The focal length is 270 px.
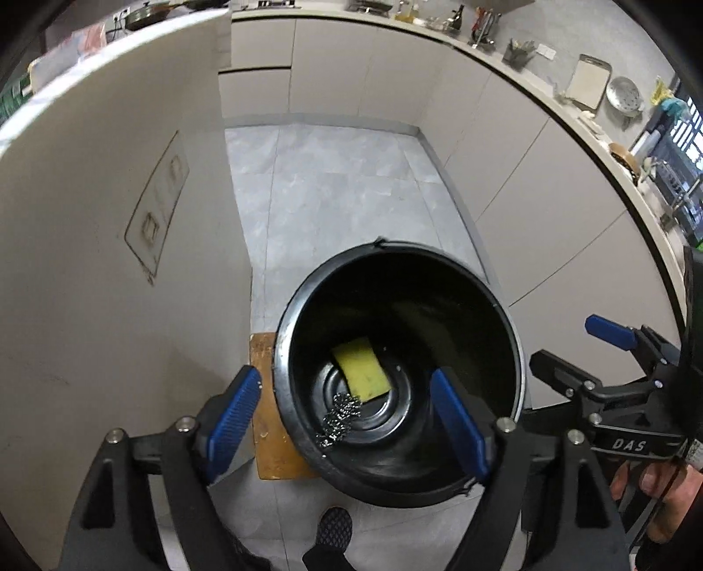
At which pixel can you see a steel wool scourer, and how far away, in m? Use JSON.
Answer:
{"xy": [340, 415], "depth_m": 0.370}

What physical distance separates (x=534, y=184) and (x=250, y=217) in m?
1.142

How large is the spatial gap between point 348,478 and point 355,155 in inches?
59.50

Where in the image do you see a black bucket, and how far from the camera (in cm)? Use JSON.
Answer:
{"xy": [505, 333], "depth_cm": 24.0}

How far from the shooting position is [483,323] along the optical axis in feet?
0.880

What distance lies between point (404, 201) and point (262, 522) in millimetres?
1453

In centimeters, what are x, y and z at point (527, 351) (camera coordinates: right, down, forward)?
(72.0, 20.0, 85.1)

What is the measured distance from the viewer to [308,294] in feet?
0.749

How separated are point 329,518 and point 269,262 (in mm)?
917

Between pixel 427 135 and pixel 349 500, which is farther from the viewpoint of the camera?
pixel 427 135

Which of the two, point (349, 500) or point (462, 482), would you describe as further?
point (349, 500)

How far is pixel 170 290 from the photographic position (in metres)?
0.285

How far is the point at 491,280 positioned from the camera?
1062mm

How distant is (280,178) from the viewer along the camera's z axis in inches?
46.88

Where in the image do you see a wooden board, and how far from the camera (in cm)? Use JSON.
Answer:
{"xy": [268, 439], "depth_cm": 37.1}

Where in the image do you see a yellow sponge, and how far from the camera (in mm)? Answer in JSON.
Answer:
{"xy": [362, 368], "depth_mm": 411}

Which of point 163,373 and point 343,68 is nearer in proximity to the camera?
point 163,373

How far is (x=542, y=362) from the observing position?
0.127 m

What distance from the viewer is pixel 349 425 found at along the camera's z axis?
14.45 inches

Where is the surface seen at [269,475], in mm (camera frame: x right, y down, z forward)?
(-113, 275, 345)

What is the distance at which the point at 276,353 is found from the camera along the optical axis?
0.666 ft
